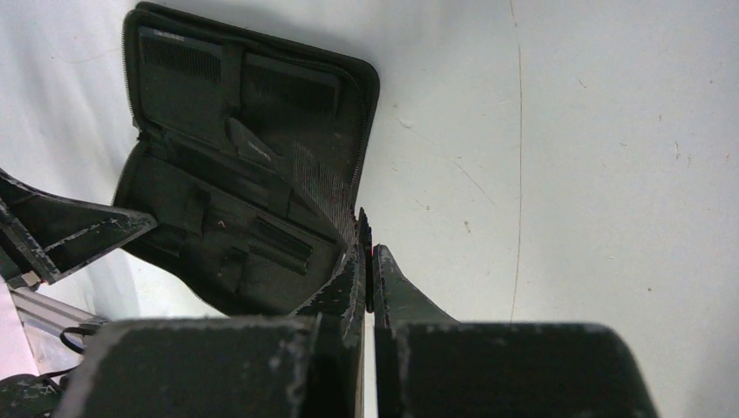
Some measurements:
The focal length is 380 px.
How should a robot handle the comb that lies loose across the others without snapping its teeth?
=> Grip it gently by its solid spine or handle rather than by its thin teeth.
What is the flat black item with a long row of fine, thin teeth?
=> It is a comb.
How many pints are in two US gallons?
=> 16 pints
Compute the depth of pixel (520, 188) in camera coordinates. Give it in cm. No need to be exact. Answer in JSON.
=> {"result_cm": 20}
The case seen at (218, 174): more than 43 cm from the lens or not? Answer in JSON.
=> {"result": false}
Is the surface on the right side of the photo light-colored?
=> Yes, it is.
